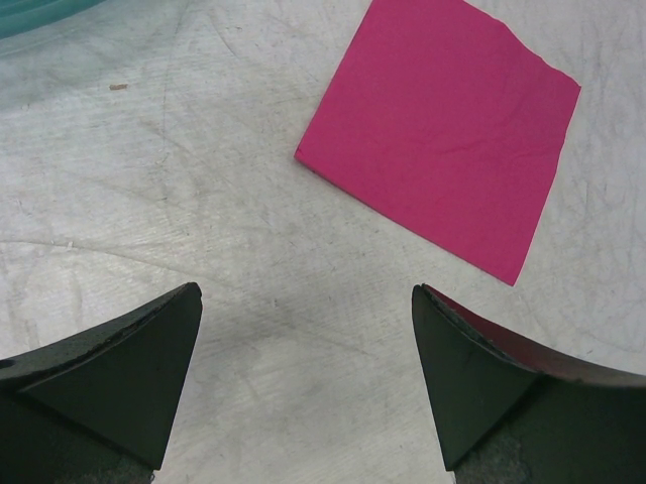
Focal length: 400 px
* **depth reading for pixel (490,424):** 8 centimetres
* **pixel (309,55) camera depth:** 29 centimetres
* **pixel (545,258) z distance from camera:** 33 centimetres
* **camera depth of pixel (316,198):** 28 centimetres
